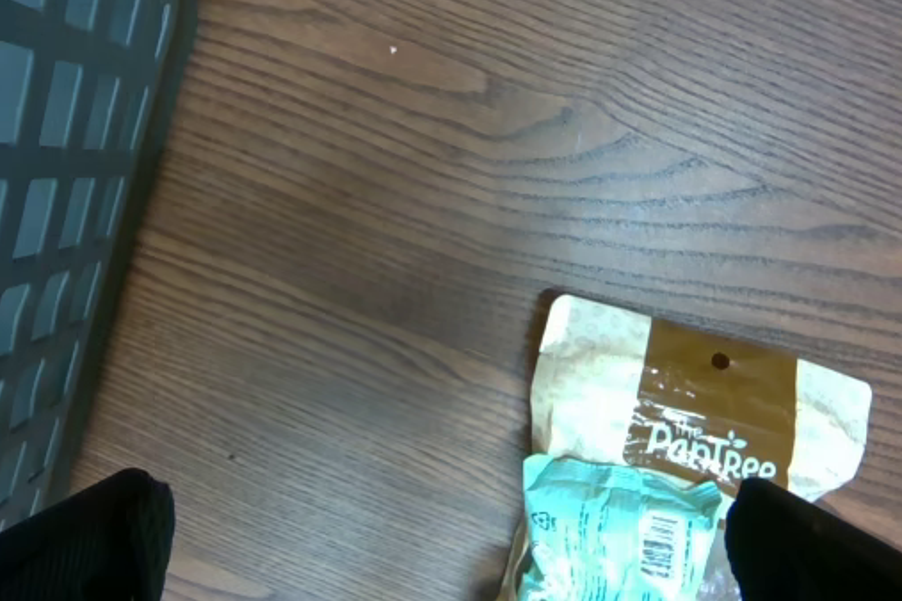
What's the planar correction from the current tool axis to the grey basket at pixel 18,79?

Shift 0.110 m left and 0.058 m up.

Work out where to send the fingers, relative to themselves, to reach the teal packet at pixel 623,528.

The fingertips need to go 0.075 m right, 0.115 m down and 0.100 m forward.

What distance along the pointing axis separates the jaws from the grey basket at pixel 18,79?

Roughly 0.088 m.

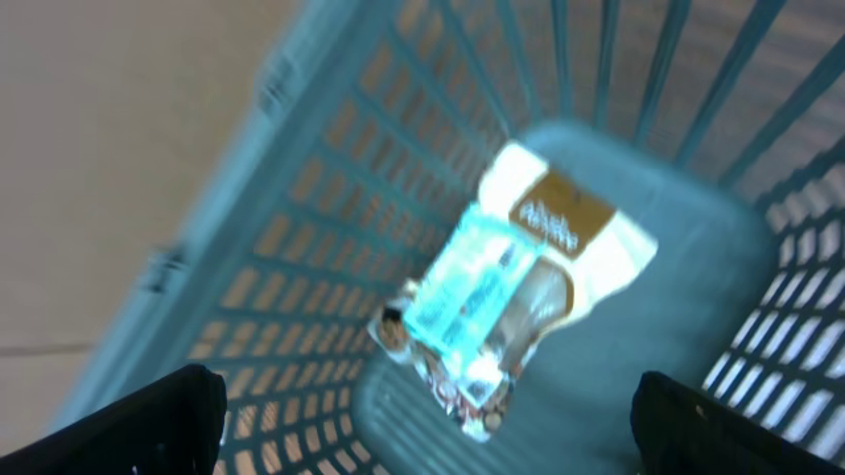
What distance along the pointing axis separates the jaws from the pale green packet at pixel 489,256?

Roughly 0.238 m.

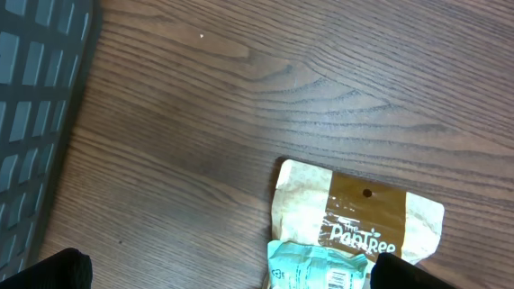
What distance along the pointing axis separates the jaws from the grey basket at pixel 14,55?

Roughly 0.091 m.

